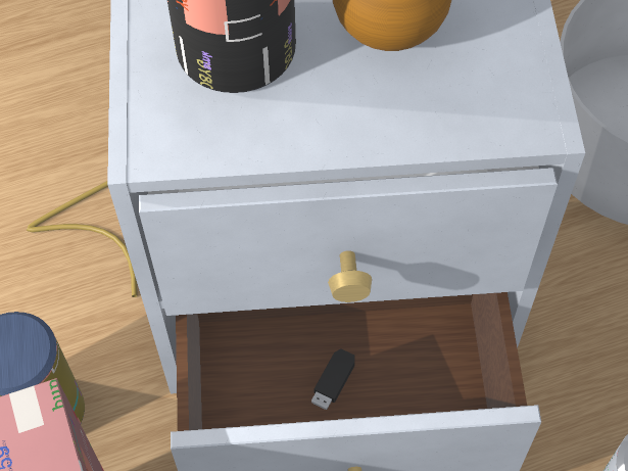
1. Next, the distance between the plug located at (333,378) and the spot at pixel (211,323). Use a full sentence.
In the real scene, the plug located at (333,378) and the spot at pixel (211,323) are separated by 11.4 centimeters, point to point.
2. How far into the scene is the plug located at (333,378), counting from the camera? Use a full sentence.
The distance between the lens and the plug located at (333,378) is 92.9 centimeters.
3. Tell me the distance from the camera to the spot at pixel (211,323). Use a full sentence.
Measured from the camera, the spot at pixel (211,323) is 96.5 centimeters away.
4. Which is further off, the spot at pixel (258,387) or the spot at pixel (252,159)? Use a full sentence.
In terms of distance to the camera, between the spot at pixel (258,387) and the spot at pixel (252,159) the larger belongs to the spot at pixel (258,387).
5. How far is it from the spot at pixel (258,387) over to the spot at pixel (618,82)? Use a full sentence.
As the crow flies, the spot at pixel (258,387) to the spot at pixel (618,82) is 45.5 centimeters.
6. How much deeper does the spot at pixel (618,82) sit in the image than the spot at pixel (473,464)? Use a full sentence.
The camera's distance to the spot at pixel (618,82) is greater than its distance to the spot at pixel (473,464) by 25.5 centimeters.
